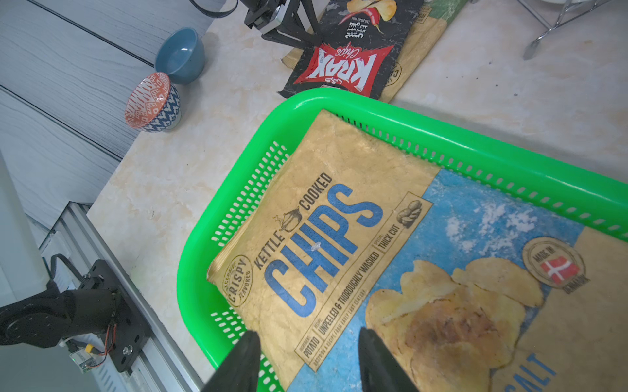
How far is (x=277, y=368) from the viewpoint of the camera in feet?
0.579

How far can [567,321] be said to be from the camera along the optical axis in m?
0.121

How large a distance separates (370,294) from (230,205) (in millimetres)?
166

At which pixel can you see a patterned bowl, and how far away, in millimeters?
[150,102], 439 millimeters

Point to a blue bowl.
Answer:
(180, 56)

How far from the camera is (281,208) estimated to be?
212mm

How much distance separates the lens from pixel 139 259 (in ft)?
1.299

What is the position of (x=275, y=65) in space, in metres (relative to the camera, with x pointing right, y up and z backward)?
(-0.063, 0.244, -0.402)

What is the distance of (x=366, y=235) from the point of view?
0.175 m

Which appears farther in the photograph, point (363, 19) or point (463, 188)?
point (363, 19)

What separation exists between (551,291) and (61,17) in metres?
0.731

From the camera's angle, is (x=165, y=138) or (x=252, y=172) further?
(x=165, y=138)

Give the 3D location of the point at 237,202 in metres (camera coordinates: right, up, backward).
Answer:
(-0.080, 0.007, -0.245)

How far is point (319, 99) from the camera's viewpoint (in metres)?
0.232

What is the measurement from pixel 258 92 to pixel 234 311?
1.119 ft

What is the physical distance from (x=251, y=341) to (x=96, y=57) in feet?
2.054

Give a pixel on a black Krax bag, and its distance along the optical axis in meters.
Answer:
[342,57], 0.320 meters

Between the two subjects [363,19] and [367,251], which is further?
[363,19]

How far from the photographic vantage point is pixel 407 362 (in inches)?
5.68

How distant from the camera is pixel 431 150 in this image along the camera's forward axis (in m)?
0.186

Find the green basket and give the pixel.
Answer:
(190,271)
